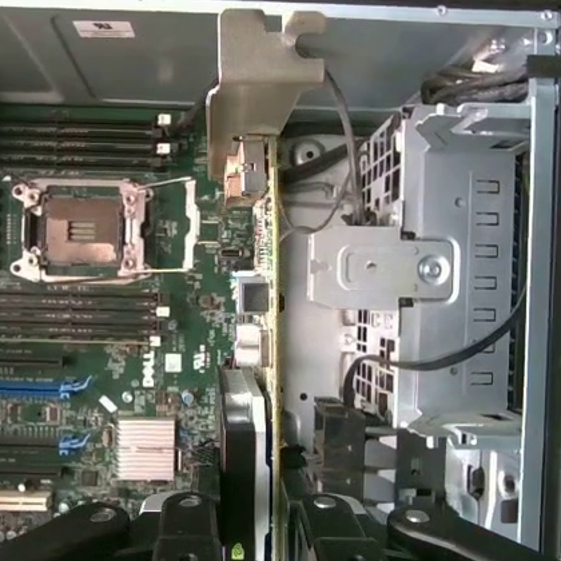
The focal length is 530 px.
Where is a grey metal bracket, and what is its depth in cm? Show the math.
Pixel: (361, 267)
Edges: (307, 267), (452, 267)
Size in pixels = 452 - 307 = 145 px
True size: about 8.6 cm
Depth = focal length * true size / size in pixels = 530 * 8.6 / 145 = 31.4 cm
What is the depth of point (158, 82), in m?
0.343
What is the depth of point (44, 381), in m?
0.383
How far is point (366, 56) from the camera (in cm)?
29.8
